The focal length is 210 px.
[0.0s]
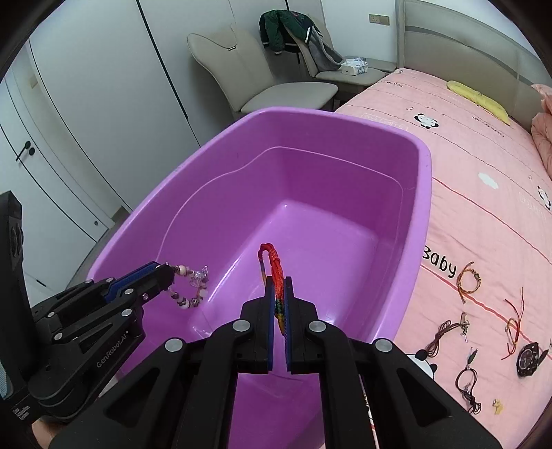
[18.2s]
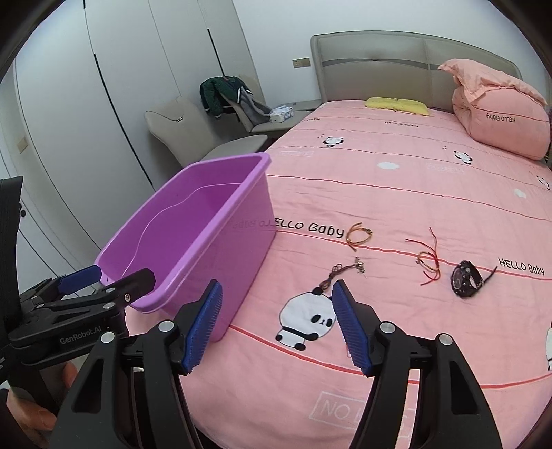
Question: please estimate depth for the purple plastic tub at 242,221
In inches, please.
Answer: The distance between the lens and the purple plastic tub at 242,221 is 13.3 inches.

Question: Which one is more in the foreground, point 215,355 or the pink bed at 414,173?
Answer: Weighing point 215,355 against the pink bed at 414,173 for camera distance, the nearer is point 215,355.

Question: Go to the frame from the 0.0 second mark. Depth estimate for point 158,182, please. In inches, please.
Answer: Point 158,182 lies at roughly 37.6 inches from the camera.

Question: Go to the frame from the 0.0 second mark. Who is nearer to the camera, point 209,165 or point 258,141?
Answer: Comparing point 209,165 and point 258,141, the smaller distance from the camera belongs to point 209,165.

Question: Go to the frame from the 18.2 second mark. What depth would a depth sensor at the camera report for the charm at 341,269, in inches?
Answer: From where the picture was taken, the charm at 341,269 is about 15.0 inches away.

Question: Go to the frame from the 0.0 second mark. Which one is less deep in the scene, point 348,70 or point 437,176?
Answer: Between point 348,70 and point 437,176, the lens is nearest to point 437,176.

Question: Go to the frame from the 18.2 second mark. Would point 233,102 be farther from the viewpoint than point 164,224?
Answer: Yes.

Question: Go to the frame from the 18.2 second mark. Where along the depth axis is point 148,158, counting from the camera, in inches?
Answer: The z-distance from the camera to point 148,158 is 41.6 inches.

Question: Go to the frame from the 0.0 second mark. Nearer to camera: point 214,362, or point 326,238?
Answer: When point 214,362 and point 326,238 are compared by distance to the camera, the closer is point 214,362.

